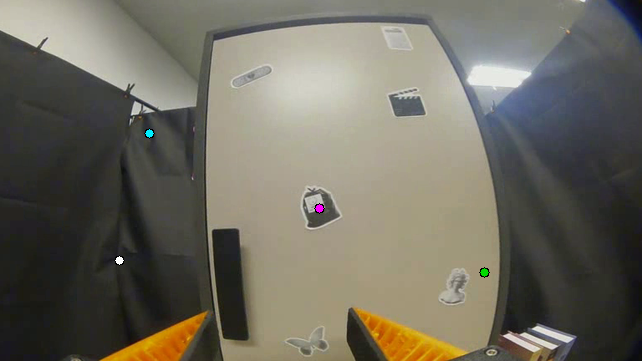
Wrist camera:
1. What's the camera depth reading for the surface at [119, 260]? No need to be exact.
Roughly 882mm from the viewpoint.
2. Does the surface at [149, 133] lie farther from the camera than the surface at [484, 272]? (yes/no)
Yes.
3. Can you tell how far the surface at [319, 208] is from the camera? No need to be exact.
Somewhere near 292mm.
